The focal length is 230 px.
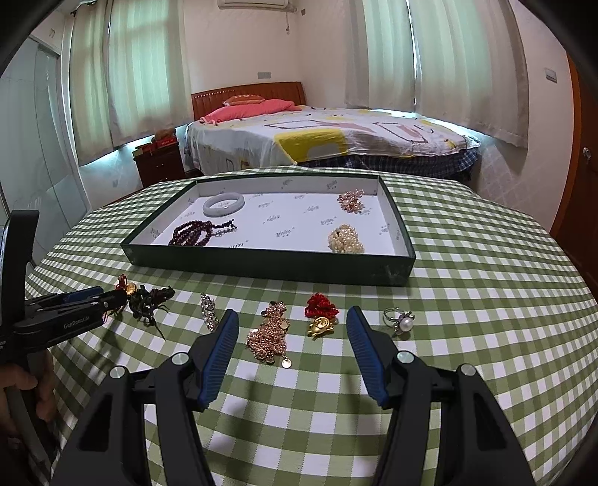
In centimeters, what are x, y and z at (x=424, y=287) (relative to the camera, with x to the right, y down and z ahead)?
(12.7, 2.8, 18.9)

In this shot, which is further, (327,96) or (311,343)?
(327,96)

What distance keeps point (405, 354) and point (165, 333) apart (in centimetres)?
18.5

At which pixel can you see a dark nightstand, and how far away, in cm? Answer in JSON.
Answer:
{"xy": [159, 165], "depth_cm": 176.9}

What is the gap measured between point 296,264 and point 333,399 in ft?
0.37

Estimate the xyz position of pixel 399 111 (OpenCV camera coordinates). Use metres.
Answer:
(0.855, -1.148, 1.388)

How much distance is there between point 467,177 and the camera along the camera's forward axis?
3.828ft

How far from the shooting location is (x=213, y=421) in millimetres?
114

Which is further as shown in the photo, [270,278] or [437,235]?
[437,235]

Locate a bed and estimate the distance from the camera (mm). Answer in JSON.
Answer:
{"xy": [329, 138], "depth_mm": 572}

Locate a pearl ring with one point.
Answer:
(400, 322)

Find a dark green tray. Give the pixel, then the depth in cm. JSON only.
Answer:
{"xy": [262, 265], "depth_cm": 20.7}

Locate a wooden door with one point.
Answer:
(583, 180)

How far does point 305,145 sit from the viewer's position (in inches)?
21.91

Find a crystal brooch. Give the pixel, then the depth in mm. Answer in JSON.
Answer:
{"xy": [208, 310], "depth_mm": 181}

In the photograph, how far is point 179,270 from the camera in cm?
23.7

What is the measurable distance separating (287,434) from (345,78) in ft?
8.47

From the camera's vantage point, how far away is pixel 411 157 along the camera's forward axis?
75.7 centimetres

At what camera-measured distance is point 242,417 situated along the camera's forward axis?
4.60 inches

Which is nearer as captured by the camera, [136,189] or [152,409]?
[152,409]

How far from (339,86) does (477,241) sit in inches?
94.95

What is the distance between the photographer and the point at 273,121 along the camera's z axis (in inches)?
35.80

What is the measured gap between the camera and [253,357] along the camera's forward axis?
153 millimetres
